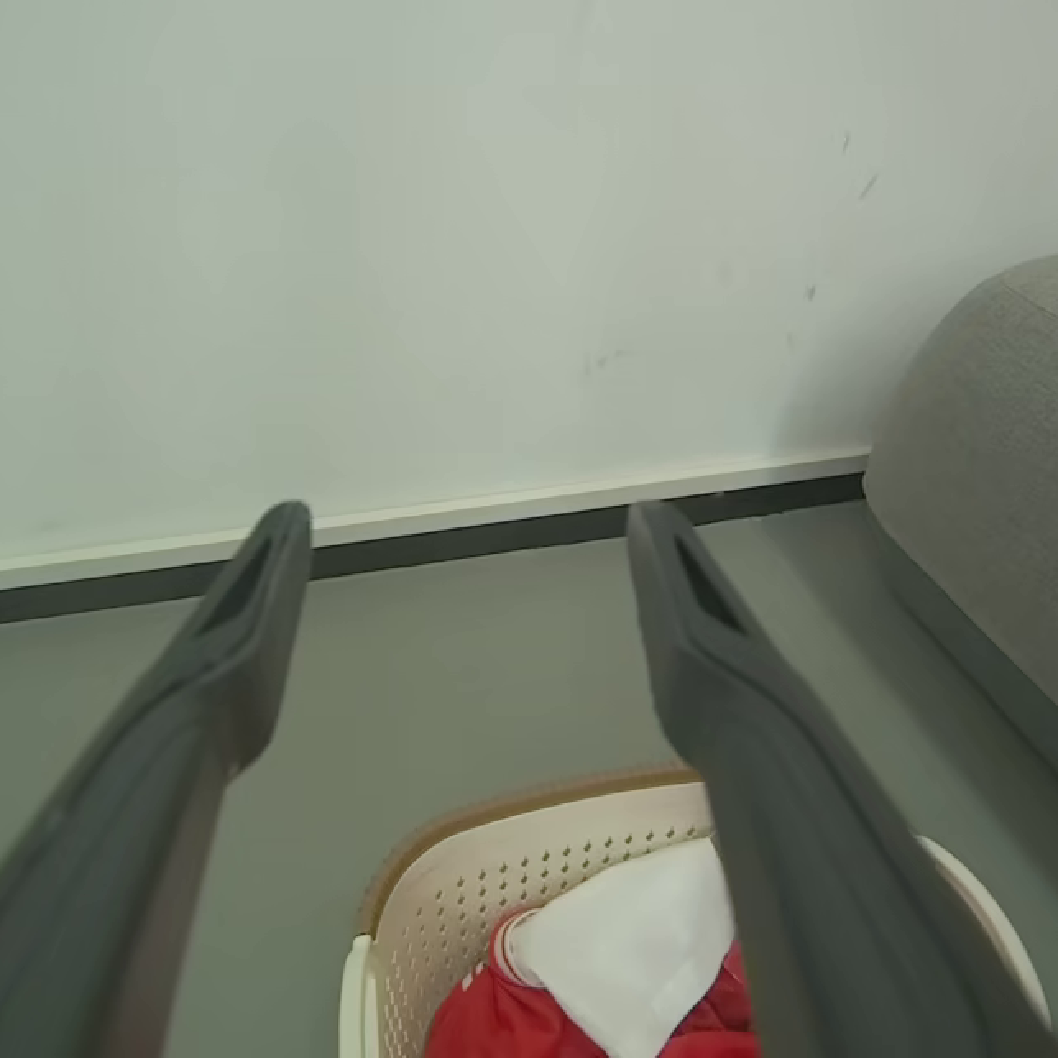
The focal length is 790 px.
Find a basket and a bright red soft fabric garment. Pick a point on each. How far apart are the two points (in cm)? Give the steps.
Basket: pixel (501, 855), depth ≈ 44.3 cm
Bright red soft fabric garment: pixel (501, 1019), depth ≈ 43.4 cm
Offset in the image plane ≈ 9.0 cm
Depth offset = 44.3 − 43.4 = 0.9 cm
Total distance = √(offset in the image plane² + depth offset²) = √(9.0² + 0.9²) = 9.0 cm
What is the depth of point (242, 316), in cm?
60.2
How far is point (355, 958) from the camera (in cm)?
35.7
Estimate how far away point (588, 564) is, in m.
0.793
